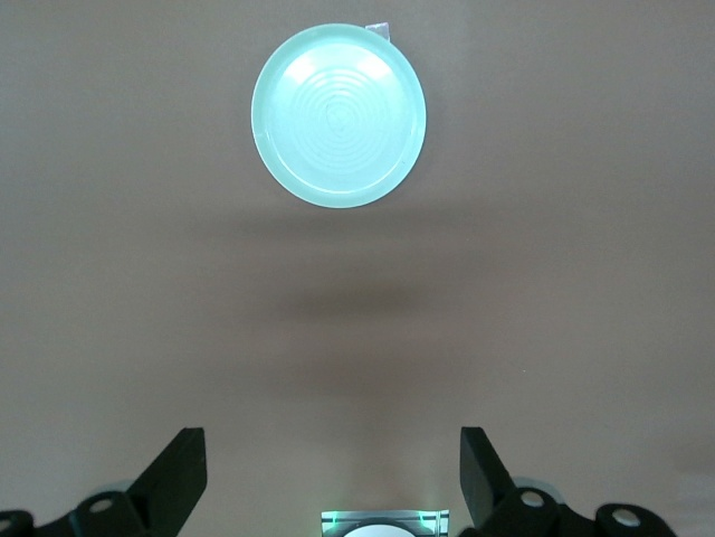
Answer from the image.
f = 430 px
From where this photo was taken, how far away is the plate at column 339, row 114?
A: 0.234 meters
B: 0.466 meters
-> B: 0.466 meters
Find the true width of the plate at column 339, row 114.
A: 0.184 meters
B: 0.107 meters
C: 0.062 meters
-> A: 0.184 meters
